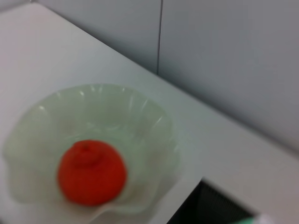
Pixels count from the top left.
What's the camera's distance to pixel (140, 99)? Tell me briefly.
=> Around 0.424 meters.
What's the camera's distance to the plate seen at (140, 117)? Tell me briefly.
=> Around 0.422 meters.
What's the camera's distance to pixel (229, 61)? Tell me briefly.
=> Around 0.436 meters.
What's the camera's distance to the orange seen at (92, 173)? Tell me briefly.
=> Around 0.328 meters.
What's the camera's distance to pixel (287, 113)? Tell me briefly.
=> Around 0.425 meters.
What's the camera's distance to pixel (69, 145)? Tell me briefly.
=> Around 0.415 meters.
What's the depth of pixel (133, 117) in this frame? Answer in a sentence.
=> The depth is 0.430 meters.
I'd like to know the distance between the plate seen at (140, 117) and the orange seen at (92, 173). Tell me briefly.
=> 0.125 meters
